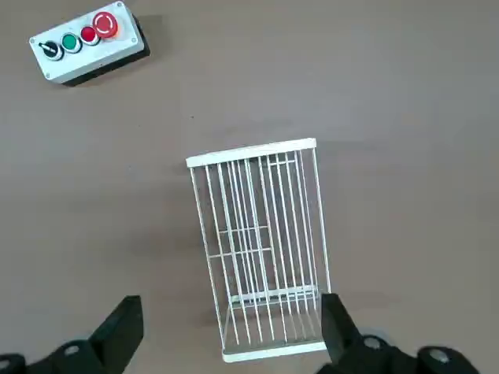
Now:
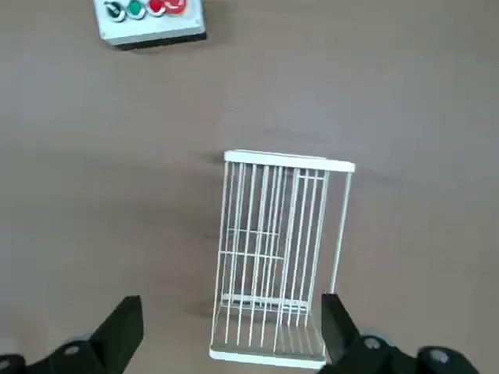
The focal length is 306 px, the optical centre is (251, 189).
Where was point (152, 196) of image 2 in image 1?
[133, 219]
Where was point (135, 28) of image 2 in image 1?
[76, 62]
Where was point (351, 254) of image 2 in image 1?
[340, 229]
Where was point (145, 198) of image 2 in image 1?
[127, 223]
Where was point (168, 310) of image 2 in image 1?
[177, 326]
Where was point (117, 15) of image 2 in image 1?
[55, 53]
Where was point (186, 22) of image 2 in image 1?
[123, 43]
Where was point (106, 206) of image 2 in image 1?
[92, 239]
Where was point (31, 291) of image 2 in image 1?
[40, 340]
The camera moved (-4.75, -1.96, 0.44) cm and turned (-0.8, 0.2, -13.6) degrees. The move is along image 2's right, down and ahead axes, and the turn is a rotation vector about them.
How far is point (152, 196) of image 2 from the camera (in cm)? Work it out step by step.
In image 1: (133, 219)
Lens distortion: small
Without the rotation = (133, 219) rotated by (0.8, -0.2, 13.6) degrees = (129, 186)
Parallax in x = 129 - 152 = -23 px
Pixels from centre = 129 - 251 = -122 px
Depth = (focal length × move right - pixels from centre × move ahead) / parallax = (306 × (-4.75) - (-122) × 0.44) / (-23) = (-1453.5 - (-53.68)) / (-23) = -1399.82 / (-23) = 60.9 cm
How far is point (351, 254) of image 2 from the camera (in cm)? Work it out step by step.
In image 1: (340, 229)
Lens distortion: small
Without the rotation = (340, 229) rotated by (0.8, -0.2, 13.6) degrees = (327, 244)
Parallax in x = 327 - 351 = -24 px
Pixels from centre = 327 - 251 = 76 px
Depth = (focal length × move right - pixels from centre × move ahead) / parallax = (306 × (-4.75) - 76 × 0.44) / (-24) = (-1453.5 - 33.44) / (-24) = -1486.94 / (-24) = 62.0 cm
